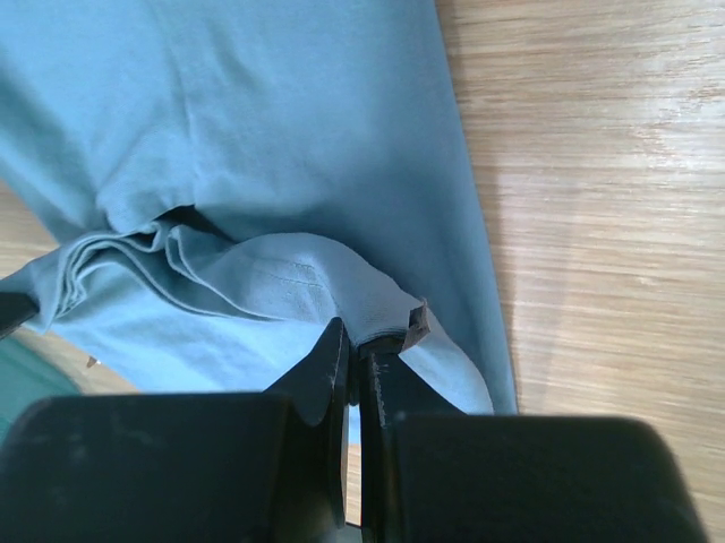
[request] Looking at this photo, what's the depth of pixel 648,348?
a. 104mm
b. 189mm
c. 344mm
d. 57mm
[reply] b.
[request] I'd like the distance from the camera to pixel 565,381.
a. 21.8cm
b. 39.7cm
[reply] a.
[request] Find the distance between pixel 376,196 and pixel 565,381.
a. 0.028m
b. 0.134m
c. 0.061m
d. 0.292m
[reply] b.
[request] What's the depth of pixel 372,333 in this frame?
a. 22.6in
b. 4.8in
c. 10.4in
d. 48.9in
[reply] b.
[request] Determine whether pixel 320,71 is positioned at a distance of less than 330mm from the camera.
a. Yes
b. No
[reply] a.
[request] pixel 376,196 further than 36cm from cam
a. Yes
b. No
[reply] b.
